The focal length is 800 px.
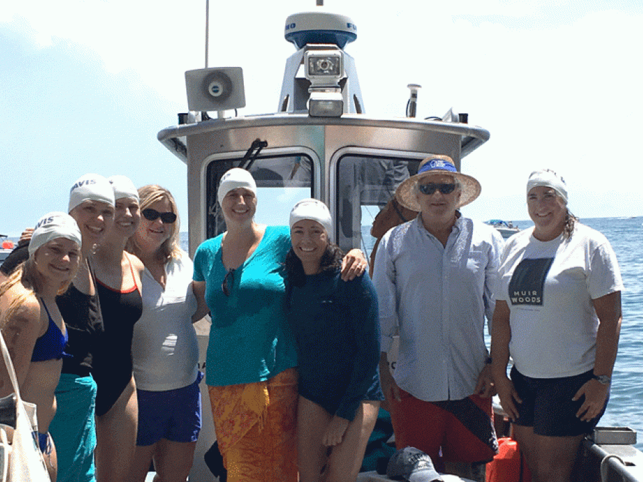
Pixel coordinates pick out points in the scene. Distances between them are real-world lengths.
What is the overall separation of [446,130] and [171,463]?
88.2 inches

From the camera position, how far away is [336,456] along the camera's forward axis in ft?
10.2

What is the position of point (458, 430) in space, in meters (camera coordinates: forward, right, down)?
(3.49, 0.59, 0.82)

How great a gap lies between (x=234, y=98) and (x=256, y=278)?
141 centimetres

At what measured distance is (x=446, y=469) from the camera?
3.53m

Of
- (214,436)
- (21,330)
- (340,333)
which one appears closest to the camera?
(21,330)

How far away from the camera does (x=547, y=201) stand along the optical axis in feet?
10.9

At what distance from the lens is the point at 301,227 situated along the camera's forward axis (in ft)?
9.88

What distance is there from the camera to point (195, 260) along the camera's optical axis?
10.9ft

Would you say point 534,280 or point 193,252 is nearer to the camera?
point 534,280

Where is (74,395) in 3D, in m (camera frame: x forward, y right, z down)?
(2.75, -0.86, 0.53)

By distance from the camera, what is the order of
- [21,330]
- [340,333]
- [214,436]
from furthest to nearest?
1. [214,436]
2. [340,333]
3. [21,330]

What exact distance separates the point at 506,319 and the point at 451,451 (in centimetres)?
63

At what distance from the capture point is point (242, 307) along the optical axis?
307 cm

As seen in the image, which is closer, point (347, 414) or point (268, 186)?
point (347, 414)

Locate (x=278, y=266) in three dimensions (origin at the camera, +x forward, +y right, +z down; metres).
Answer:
(3.12, -0.17, 0.10)

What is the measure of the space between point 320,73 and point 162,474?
2.13m

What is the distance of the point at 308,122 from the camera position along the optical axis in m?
4.16

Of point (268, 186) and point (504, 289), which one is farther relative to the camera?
point (268, 186)

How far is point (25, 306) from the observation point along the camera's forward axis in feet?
7.98

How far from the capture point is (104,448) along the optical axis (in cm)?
312

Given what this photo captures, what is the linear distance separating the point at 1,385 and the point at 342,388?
128cm

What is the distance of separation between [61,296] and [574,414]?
6.87ft
